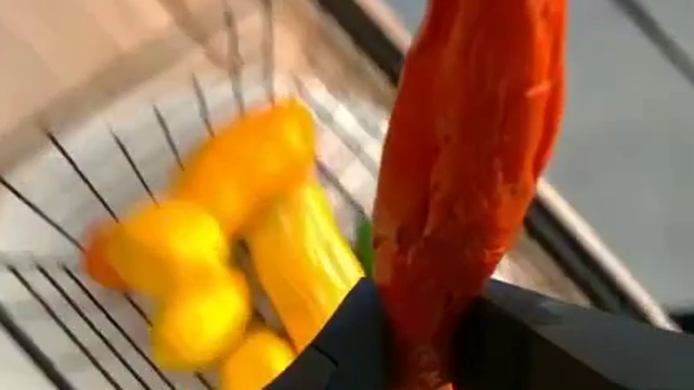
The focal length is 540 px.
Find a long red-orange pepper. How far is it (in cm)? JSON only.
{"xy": [467, 155], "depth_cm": 7.5}
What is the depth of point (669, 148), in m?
1.63
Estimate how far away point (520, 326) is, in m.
0.07
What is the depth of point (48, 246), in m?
0.34
